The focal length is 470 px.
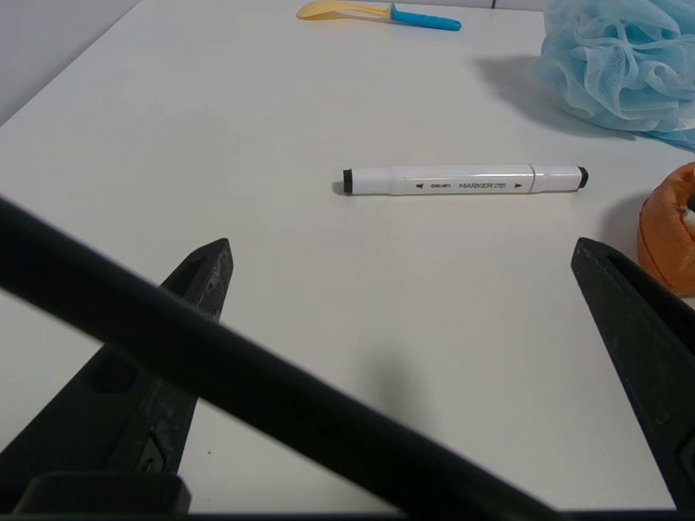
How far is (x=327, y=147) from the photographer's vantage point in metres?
0.32

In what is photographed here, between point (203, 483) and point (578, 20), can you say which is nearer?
point (203, 483)

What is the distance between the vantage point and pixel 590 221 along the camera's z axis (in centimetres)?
27.1

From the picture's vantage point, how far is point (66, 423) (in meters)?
0.07

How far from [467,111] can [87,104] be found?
29.2 centimetres

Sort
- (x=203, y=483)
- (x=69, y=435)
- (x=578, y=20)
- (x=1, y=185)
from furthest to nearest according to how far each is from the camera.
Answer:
(x=578, y=20) > (x=1, y=185) > (x=203, y=483) > (x=69, y=435)

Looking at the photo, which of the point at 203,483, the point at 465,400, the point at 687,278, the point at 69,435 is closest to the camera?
the point at 69,435

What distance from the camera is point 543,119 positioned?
1.175ft

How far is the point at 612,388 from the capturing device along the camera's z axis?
7.52 inches

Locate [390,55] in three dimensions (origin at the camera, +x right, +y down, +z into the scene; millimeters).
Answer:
(41, -195, 442)

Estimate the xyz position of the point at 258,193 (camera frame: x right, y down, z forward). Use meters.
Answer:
(-0.053, -0.040, 0.283)

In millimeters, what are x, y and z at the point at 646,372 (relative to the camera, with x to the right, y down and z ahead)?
(59, 22, 89)

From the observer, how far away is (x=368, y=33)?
481 mm

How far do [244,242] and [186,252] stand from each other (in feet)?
0.10

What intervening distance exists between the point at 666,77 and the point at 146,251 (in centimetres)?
33.7

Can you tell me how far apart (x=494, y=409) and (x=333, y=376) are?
6.7 cm

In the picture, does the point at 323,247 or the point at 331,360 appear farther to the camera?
the point at 323,247

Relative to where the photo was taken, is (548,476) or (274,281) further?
(274,281)

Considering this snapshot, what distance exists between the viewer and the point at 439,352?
0.20 meters

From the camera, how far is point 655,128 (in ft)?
1.09

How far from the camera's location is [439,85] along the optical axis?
396mm

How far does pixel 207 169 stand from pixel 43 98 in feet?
0.57

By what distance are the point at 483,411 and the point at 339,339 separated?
68mm
